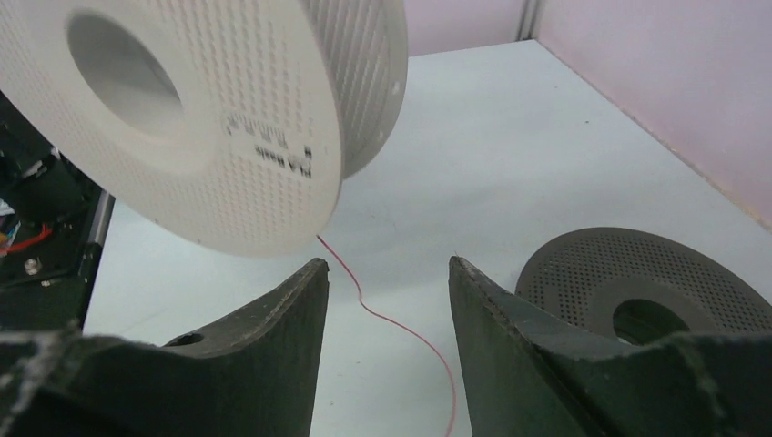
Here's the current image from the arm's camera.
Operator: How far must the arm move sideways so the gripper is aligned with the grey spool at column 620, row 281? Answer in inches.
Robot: Looks like 7.2 inches right.
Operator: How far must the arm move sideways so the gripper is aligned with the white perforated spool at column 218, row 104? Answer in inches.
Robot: Looks like 2.6 inches left.
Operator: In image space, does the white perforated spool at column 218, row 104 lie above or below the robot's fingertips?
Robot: In the image, the white perforated spool at column 218, row 104 is above the robot's fingertips.
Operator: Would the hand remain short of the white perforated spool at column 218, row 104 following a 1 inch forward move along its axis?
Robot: yes
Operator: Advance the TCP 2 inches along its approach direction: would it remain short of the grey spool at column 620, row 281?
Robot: yes
